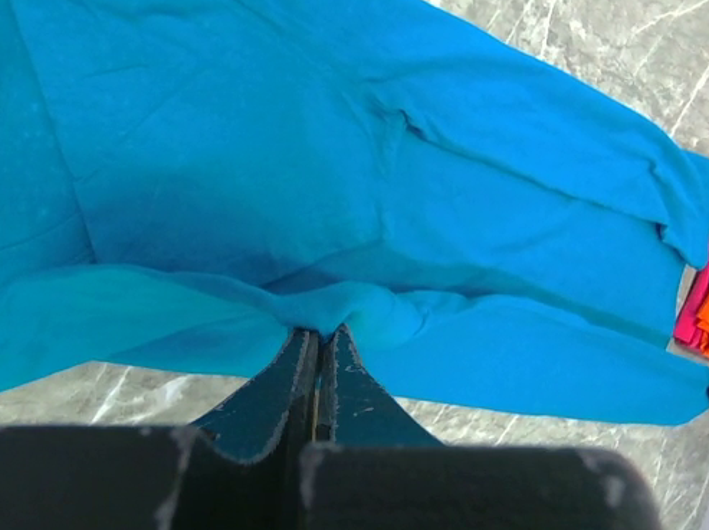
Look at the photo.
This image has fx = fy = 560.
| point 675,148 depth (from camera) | 468 mm |
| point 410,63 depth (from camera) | 330 mm |
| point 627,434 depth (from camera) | 561 mm |
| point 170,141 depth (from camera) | 273 mm |
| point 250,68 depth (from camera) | 285 mm |
